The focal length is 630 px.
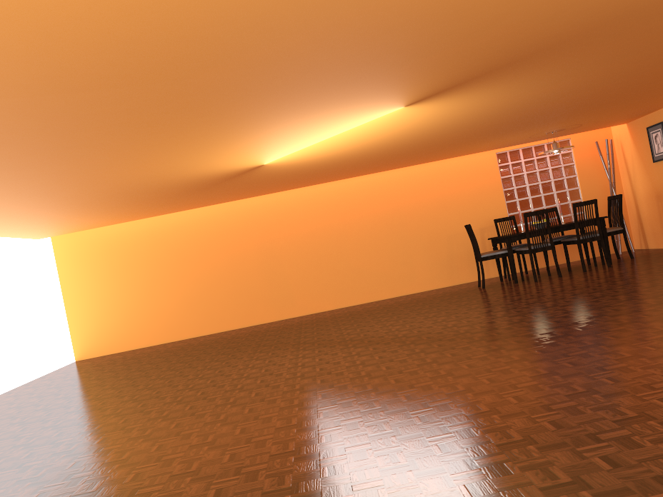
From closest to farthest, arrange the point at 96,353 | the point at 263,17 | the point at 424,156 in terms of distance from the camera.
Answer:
the point at 263,17, the point at 424,156, the point at 96,353

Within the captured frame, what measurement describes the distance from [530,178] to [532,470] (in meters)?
7.54

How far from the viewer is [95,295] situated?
28.7 ft

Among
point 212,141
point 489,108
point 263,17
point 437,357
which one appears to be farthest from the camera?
point 489,108

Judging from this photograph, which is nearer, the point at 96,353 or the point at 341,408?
the point at 341,408

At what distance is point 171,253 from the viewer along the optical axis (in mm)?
8785

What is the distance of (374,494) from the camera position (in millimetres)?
2005

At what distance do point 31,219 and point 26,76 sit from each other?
432cm

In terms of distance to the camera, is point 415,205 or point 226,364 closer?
point 226,364

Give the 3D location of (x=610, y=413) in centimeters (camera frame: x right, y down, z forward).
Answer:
(102, 61, 234)

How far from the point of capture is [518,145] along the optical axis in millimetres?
8965

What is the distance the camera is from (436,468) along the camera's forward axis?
2129 millimetres

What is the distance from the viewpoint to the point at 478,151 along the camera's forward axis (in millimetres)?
8306

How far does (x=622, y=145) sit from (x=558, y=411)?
289 inches

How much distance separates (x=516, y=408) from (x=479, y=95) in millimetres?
2797

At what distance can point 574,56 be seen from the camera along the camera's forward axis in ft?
13.5

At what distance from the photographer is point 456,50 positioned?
11.2 feet

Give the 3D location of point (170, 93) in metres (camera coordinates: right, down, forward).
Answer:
(-0.80, -0.77, 3.14)

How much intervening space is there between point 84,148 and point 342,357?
2.30 m

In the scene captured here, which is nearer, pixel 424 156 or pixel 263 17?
pixel 263 17

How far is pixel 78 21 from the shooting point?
7.02ft

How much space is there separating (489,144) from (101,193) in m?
4.64

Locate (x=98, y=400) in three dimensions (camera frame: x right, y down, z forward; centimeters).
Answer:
(-182, 119, 491)
